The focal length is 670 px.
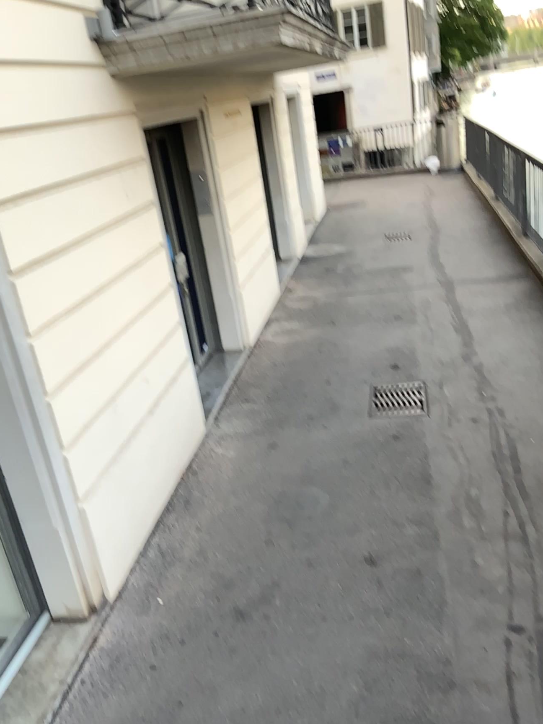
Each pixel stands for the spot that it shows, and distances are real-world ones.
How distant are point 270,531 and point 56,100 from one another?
243 centimetres

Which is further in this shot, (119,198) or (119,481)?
(119,198)

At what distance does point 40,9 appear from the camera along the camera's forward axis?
3088mm

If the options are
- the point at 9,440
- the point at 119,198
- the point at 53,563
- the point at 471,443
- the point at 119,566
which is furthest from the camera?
the point at 471,443

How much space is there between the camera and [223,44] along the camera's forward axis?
3.65 metres

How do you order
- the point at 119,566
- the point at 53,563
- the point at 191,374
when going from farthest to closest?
the point at 191,374, the point at 119,566, the point at 53,563

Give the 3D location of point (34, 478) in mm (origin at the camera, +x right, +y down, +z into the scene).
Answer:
(-1038, 509, 2952)

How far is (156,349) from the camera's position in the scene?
421cm

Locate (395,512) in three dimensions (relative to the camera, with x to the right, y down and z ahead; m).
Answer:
(0.68, 0.82, 3.66)

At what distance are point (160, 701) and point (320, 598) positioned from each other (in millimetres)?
836

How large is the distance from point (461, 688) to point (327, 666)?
53 centimetres

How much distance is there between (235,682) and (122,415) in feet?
4.94

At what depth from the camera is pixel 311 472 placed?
418 cm

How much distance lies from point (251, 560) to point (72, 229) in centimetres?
187

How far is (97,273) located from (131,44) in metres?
1.30

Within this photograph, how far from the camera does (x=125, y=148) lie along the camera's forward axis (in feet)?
12.9

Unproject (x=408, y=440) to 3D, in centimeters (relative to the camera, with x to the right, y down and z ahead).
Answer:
(89, 51, 437)

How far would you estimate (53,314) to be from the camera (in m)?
3.04

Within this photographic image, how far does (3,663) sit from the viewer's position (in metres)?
3.03

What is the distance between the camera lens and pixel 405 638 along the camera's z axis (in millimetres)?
2839

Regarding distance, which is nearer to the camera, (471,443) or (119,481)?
(119,481)

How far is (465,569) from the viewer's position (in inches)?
125

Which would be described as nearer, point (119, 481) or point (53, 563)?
point (53, 563)
